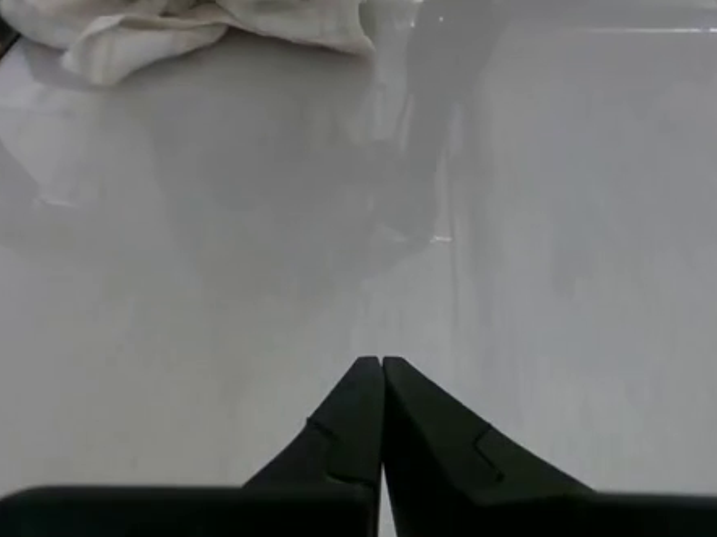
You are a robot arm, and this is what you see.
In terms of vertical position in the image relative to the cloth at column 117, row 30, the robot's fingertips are further down.
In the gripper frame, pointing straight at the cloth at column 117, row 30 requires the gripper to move up.
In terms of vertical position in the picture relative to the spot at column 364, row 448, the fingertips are further up.
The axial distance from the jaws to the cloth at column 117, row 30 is 28.6cm.
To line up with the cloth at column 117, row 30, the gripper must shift left.
